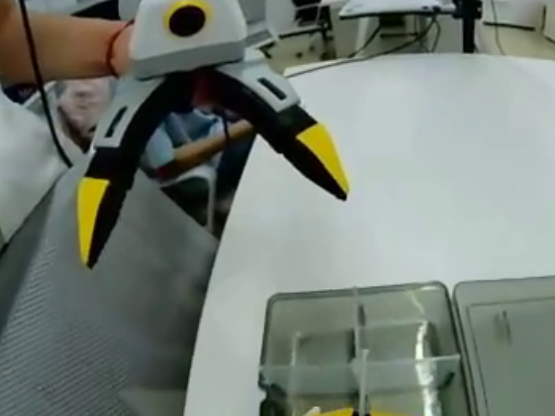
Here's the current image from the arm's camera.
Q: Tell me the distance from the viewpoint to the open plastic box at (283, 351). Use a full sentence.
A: From where the picture was taken, the open plastic box at (283, 351) is about 8.3 inches away.
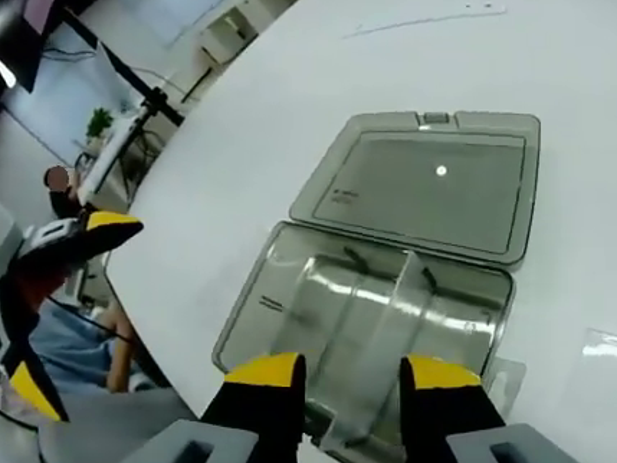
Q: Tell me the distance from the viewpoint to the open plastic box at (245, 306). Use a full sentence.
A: From where the picture was taken, the open plastic box at (245, 306) is about 8.1 inches away.
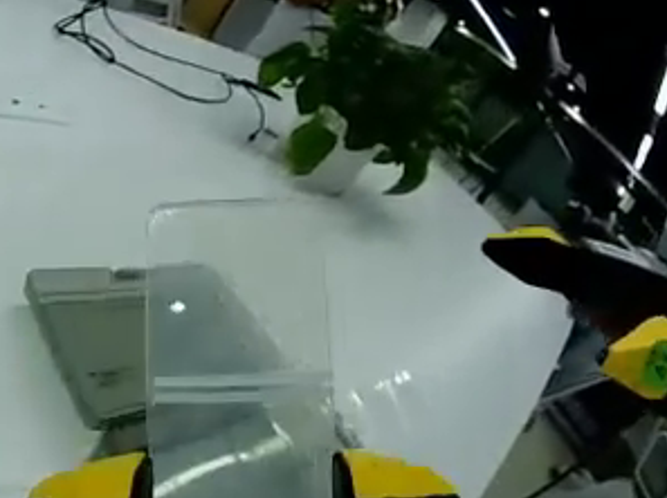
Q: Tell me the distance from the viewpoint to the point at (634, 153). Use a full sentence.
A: From where the picture was taken, the point at (634, 153) is about 181.0 inches away.
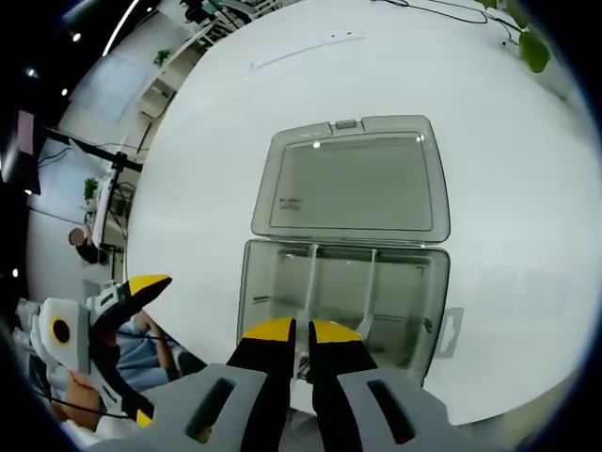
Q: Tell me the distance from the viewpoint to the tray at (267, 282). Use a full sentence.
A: From where the picture was taken, the tray at (267, 282) is about 7.6 inches away.
